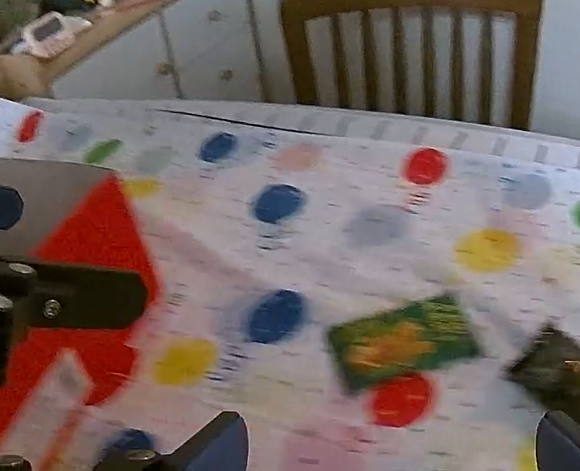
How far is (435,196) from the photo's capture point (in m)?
0.477

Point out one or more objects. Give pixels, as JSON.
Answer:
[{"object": "red box", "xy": [94, 258]}]

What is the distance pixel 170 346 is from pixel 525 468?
0.790 feet

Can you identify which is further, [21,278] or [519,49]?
[519,49]

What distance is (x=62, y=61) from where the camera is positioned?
857mm

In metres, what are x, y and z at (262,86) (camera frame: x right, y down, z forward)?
(-0.070, -0.347, 1.378)

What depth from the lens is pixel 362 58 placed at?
3.482ft

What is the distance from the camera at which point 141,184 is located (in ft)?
1.870

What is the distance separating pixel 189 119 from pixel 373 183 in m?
0.246

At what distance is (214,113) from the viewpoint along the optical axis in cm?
64.8

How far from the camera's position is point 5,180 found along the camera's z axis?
0.449 m

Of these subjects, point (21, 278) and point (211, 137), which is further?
point (211, 137)

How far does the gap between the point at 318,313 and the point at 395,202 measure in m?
0.131

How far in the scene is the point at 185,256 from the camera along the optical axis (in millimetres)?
472

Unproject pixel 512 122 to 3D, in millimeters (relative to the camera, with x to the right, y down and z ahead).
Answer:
(403, -214, 1045)

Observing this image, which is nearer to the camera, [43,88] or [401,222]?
[401,222]

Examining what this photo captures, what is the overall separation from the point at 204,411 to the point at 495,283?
21.0cm

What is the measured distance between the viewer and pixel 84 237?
360 mm
